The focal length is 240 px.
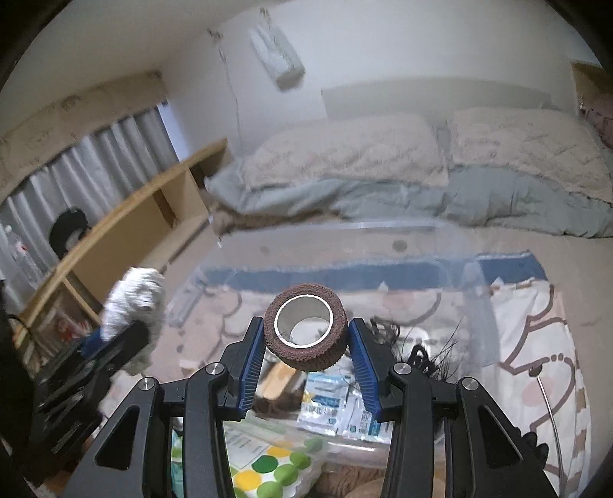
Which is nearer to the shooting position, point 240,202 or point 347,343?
point 347,343

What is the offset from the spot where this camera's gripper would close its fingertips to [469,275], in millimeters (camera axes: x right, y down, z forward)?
(155, -25, 63)

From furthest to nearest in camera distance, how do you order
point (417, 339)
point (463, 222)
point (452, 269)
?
point (463, 222), point (417, 339), point (452, 269)

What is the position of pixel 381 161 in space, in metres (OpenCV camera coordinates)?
(0.202, -0.284, 0.590)

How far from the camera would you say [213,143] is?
102.2cm

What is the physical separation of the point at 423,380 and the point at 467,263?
18.0 cm

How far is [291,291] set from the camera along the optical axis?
12.2cm

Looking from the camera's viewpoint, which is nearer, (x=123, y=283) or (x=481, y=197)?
(x=123, y=283)

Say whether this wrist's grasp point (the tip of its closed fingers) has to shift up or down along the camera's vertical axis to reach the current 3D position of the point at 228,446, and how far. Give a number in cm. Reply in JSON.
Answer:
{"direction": "down", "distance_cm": 15.6}

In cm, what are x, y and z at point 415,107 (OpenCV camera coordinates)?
(45.1, -66.2, 76.7)

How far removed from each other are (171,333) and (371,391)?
59.7 cm

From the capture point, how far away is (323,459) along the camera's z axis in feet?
0.602

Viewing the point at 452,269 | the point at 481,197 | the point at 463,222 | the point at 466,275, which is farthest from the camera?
the point at 463,222

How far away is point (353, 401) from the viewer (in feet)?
0.975

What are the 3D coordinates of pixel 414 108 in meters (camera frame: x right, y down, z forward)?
(0.449, -0.658, 0.769)

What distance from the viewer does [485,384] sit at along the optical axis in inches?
9.67

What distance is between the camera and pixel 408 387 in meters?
0.066

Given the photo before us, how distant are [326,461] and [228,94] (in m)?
1.342

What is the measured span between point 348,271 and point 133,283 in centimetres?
45.7

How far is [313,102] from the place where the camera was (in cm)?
87.5

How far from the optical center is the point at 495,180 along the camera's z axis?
465 millimetres

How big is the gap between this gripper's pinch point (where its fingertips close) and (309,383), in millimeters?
250

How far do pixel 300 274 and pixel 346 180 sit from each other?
0.297 m

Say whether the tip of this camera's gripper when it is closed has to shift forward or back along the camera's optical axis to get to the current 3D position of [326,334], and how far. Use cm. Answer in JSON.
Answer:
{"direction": "back", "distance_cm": 2.5}

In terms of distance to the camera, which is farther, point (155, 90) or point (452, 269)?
point (155, 90)

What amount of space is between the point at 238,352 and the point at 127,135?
1296mm

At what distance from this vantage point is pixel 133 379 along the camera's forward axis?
40.1 centimetres
